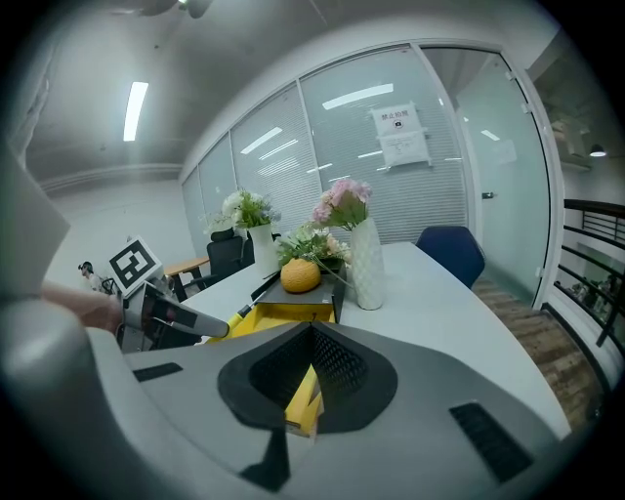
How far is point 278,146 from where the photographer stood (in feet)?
4.19

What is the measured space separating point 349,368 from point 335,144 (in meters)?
1.35

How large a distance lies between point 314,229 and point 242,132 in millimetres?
2026

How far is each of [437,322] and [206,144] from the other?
3.29 metres

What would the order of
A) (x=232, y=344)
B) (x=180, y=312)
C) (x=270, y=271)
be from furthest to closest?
(x=270, y=271) > (x=180, y=312) > (x=232, y=344)

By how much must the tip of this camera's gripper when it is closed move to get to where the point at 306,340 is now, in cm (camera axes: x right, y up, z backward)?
(0.3, -1.2, 1.1)

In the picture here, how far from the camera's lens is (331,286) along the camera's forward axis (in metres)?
0.34

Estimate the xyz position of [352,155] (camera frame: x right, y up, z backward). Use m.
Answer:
(0.308, 0.723, -1.006)

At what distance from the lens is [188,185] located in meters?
2.50

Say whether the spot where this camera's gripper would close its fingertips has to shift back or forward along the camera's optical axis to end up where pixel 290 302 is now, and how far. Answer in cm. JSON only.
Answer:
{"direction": "forward", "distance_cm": 20.1}

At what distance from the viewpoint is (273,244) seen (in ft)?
1.55

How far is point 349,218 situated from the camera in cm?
29.1

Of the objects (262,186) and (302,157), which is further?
(262,186)

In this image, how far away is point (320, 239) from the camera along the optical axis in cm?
47.4

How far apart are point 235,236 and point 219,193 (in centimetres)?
71.7

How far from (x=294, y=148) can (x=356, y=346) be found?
59.55 inches

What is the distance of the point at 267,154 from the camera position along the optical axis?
53.78 inches

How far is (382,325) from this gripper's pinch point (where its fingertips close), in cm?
23.8

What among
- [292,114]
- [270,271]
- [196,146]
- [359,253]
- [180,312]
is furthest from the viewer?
[196,146]

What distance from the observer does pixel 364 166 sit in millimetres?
989

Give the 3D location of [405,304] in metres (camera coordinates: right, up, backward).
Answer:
(0.221, -0.130, -0.301)

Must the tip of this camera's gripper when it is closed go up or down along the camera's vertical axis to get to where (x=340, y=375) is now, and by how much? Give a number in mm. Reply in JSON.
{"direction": "down", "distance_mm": 21}

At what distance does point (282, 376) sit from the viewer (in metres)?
0.07

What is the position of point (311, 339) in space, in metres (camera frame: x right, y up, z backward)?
(-0.001, -0.067, -0.099)

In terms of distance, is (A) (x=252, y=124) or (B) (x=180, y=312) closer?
(B) (x=180, y=312)

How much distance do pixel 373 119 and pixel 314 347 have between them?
136.6 centimetres

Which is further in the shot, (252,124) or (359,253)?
(252,124)
